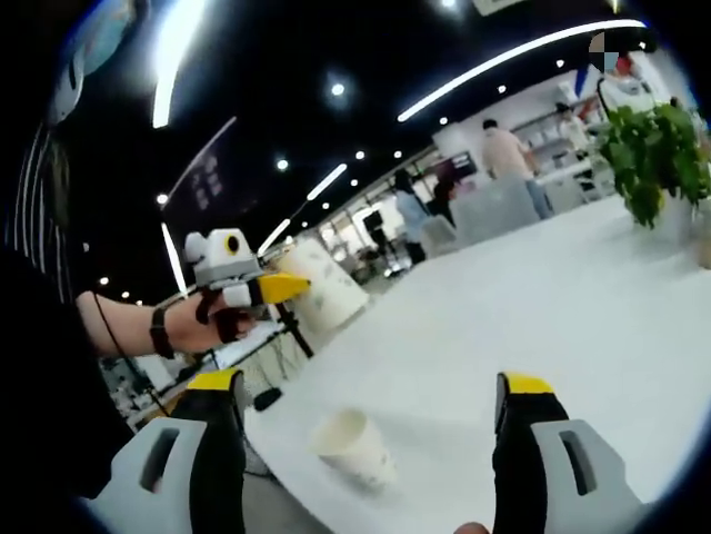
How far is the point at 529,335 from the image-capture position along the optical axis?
326 mm

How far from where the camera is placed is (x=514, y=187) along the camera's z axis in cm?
90.8

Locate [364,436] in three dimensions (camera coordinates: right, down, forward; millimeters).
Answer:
(-2, 157, 184)

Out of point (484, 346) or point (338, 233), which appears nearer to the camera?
point (484, 346)

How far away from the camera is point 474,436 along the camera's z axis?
21.3cm

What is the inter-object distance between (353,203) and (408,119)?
7.667 feet

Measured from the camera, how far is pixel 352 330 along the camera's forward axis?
32.58 inches

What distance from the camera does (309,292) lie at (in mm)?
211

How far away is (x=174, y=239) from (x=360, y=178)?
16.633 ft

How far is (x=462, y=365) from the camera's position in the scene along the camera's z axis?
0.363 m

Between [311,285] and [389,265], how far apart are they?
5.066 meters

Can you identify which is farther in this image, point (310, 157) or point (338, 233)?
point (338, 233)

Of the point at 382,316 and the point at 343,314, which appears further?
the point at 382,316

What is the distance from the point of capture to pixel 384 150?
15.266ft

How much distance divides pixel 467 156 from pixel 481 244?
2.318m

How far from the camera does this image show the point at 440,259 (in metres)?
1.207

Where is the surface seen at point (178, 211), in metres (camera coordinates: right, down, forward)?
(-0.785, -0.244, 0.725)

